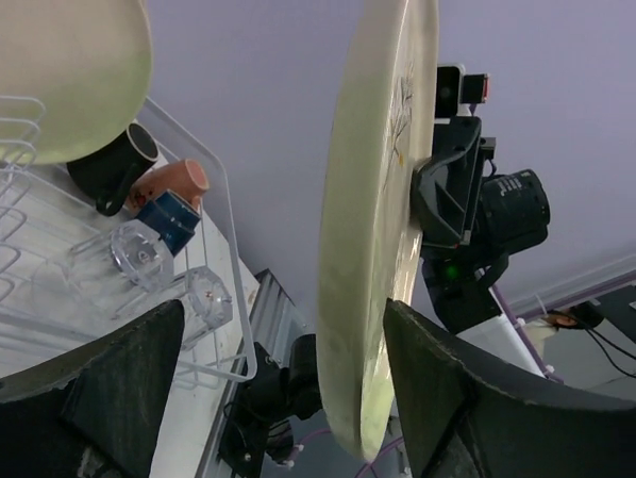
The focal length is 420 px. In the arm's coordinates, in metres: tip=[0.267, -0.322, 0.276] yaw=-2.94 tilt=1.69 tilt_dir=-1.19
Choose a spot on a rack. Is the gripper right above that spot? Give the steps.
Rack: at (22, 213)
Where the gripper would land: left of the picture
Gap right in the picture: about -0.070 m (measured in the arm's xy plane; from this camera angle, the point appears right of the landing spot)
Gap up in the picture: about 0.236 m
Picture right, in the arm's axes = (cos(yaw), sin(yaw)) = (cos(-2.94), sin(-2.94)) = (-0.980, -0.200)
Picture up, in the arm's axes = (-sin(yaw), cos(yaw)) = (0.200, -0.980)
Move = gap right * picture right + gap up * picture up = -0.070 * (-0.980, -0.200) + 0.236 * (0.200, -0.980) = (0.116, -0.217) m
New position = tip + move = (0.267, -0.322) + (0.116, -0.217) = (0.383, -0.539) m
Distance to move = sqrt(0.116^2 + (-0.217)^2) = 0.246 m
Lined up (within 0.02 m)? 0.246 >= 0.02, so no
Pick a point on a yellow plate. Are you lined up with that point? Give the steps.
Yellow plate: at (77, 55)
Where the gripper would land: left of the picture
Gap right in the picture: about -0.136 m (measured in the arm's xy plane; from this camera angle, the point appears right of the landing spot)
Gap up in the picture: about 0.291 m
Picture right, in the arm's axes = (cos(yaw), sin(yaw)) = (cos(-2.94), sin(-2.94)) = (-0.980, -0.200)
Picture up, in the arm's axes = (-sin(yaw), cos(yaw)) = (0.200, -0.980)
Move = gap right * picture right + gap up * picture up = -0.136 * (-0.980, -0.200) + 0.291 * (0.200, -0.980) = (0.191, -0.258) m
New position = tip + move = (0.267, -0.322) + (0.191, -0.258) = (0.458, -0.580) m
Distance to move = sqrt(0.191^2 + (-0.258)^2) = 0.321 m
Lined up (within 0.02 m)? 0.321 >= 0.02, so no
